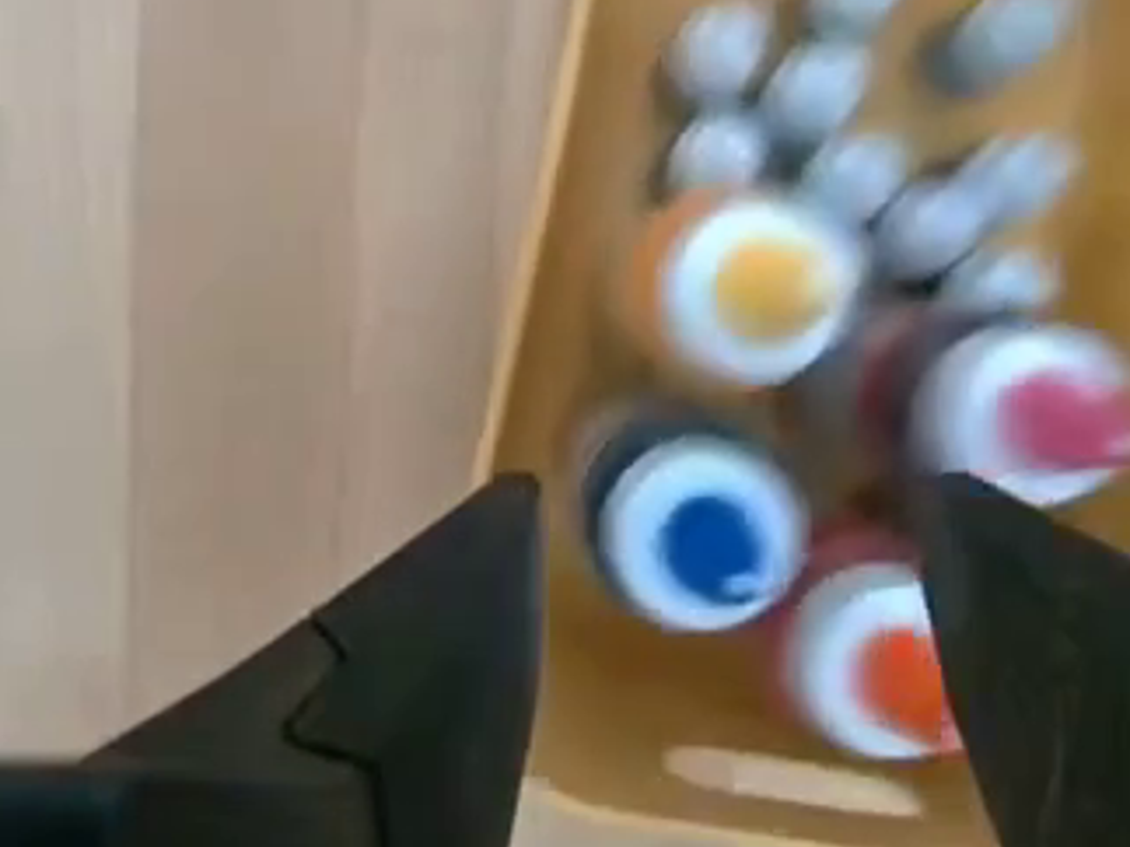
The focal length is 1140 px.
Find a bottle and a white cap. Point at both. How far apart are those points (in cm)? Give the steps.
Bottle: pixel (694, 516), depth ≈ 18.3 cm
White cap: pixel (858, 169), depth ≈ 22.9 cm
Difference across the image ≈ 7.3 cm
Depth difference = 22.9 − 18.3 = 4.6 cm
Distance = √(difference across the image² + depth difference²) = √(7.3² + 4.6²) = 8.6 cm
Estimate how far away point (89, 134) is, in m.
0.243
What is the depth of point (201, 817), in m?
0.044
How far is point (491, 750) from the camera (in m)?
0.093
